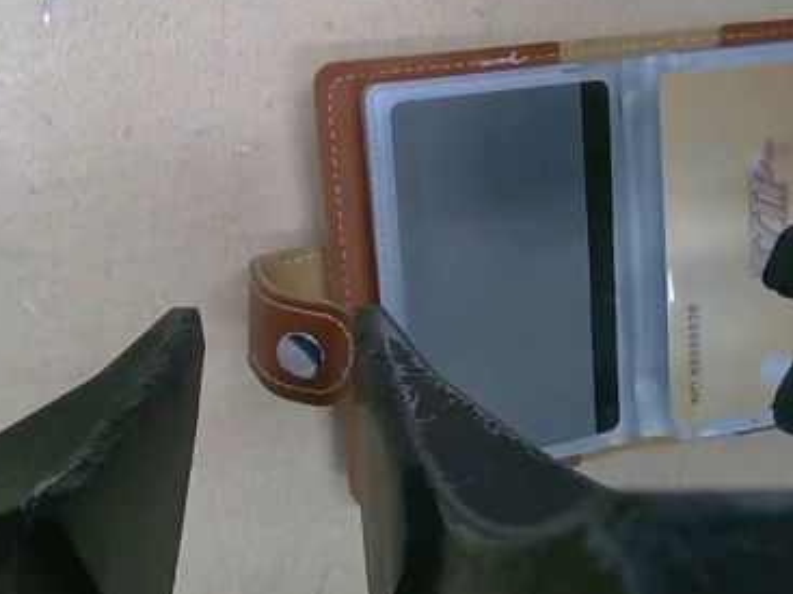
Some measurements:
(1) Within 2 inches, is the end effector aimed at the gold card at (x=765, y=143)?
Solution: No.
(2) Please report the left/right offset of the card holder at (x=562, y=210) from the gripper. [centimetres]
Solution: right by 6.4
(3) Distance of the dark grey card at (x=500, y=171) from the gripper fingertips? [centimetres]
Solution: 7.0
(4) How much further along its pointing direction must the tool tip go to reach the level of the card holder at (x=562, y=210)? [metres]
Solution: 0.044
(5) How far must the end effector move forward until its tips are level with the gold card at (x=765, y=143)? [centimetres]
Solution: 6.0
